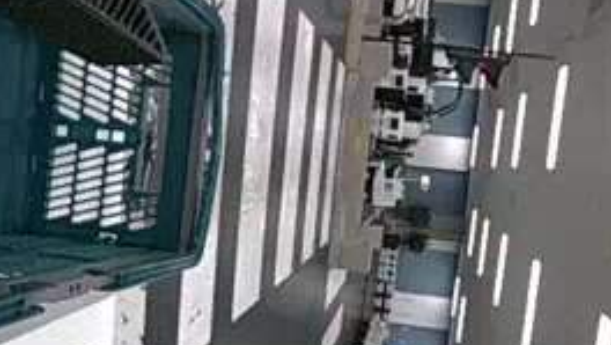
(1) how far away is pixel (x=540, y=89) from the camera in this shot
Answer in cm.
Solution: 710.7
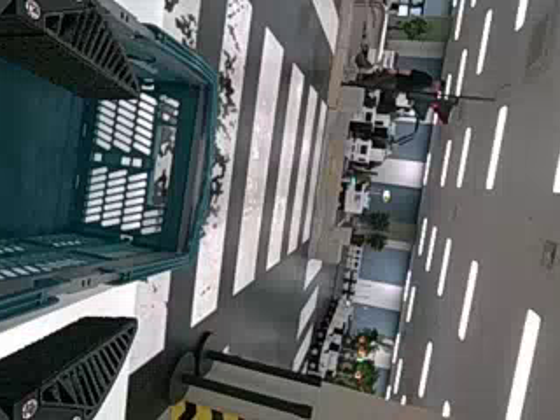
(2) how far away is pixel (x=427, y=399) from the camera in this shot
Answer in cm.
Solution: 750.6
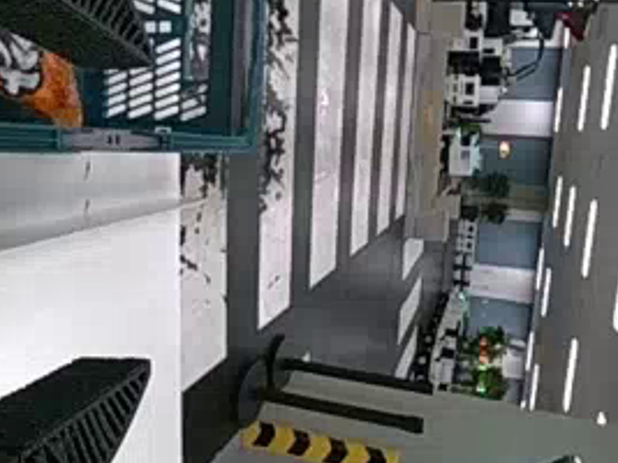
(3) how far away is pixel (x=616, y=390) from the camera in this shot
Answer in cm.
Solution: 548.5
